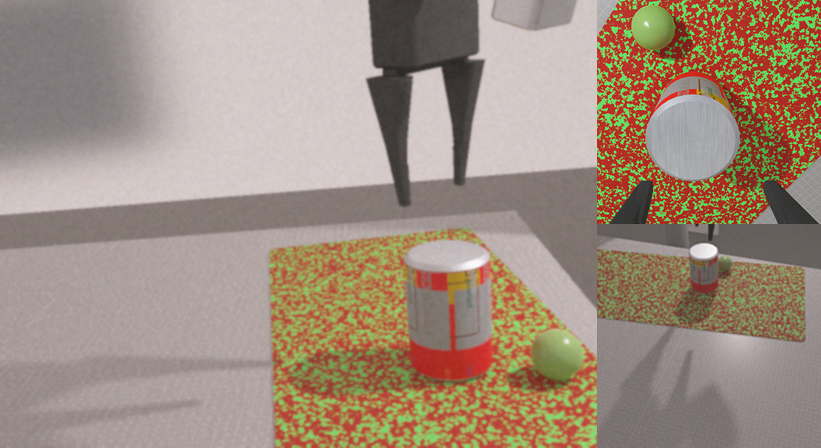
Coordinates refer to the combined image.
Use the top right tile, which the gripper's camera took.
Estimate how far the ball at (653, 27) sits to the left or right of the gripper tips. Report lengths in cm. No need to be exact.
left 4 centimetres
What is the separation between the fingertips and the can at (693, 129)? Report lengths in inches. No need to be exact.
2 inches
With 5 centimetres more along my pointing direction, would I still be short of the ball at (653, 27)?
yes
